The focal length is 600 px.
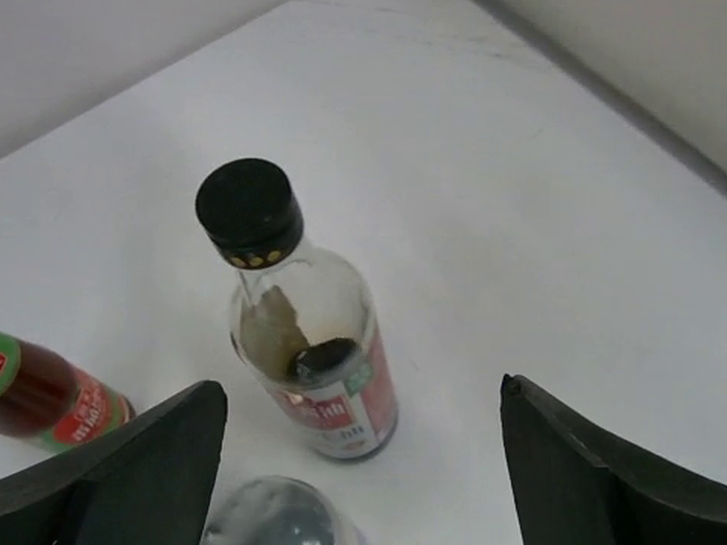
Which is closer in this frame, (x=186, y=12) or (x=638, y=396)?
(x=638, y=396)

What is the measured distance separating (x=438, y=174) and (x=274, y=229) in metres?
0.33

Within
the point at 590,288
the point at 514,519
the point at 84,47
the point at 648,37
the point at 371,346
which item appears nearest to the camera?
the point at 371,346

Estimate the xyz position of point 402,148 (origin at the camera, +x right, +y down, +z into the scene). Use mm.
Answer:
(33, -104, 516)

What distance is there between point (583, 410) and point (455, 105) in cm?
28.4

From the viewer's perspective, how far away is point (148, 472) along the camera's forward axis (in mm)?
102

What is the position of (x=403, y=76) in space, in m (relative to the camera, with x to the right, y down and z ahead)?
(0.037, -0.177, 0.557)

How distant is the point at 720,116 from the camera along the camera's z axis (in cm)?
45.7

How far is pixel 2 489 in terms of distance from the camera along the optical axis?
0.271 feet

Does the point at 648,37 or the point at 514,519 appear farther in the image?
the point at 648,37

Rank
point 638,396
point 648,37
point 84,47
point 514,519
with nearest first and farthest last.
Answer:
point 514,519, point 638,396, point 648,37, point 84,47

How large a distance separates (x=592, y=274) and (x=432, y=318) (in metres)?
0.12

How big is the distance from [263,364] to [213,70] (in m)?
0.42

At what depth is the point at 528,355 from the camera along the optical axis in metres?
0.41

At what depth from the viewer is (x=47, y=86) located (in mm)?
557

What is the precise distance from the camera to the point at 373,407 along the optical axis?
1.028 ft

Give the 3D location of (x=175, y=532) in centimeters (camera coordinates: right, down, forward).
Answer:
(-3.6, 5.0, 11.3)

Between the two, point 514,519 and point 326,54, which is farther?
point 326,54

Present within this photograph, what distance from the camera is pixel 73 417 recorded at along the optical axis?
1.145ft

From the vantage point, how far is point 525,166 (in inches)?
19.38

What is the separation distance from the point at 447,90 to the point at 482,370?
0.26 meters

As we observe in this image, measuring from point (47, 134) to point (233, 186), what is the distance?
0.47 metres

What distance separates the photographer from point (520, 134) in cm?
50.9
